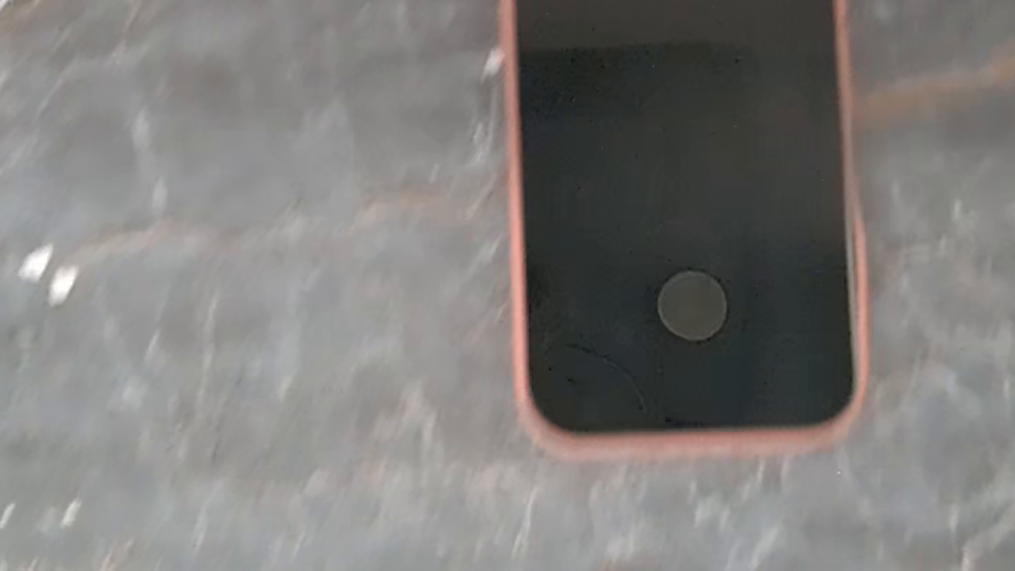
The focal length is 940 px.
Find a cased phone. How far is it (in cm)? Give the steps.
Location: (687, 81)
Edge pixels: (506, 88), (848, 76)
Apparent size = sqrt((848 - 506)**2 + (88 - 76)**2) = 342 px
Actual size ~ 7.6 cm
Depth = focal length * actual size / apparent size = 940 * 7.6 / 342 = 20.9 cm
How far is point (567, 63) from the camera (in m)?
0.211
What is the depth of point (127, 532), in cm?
20.6
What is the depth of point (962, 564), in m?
0.206
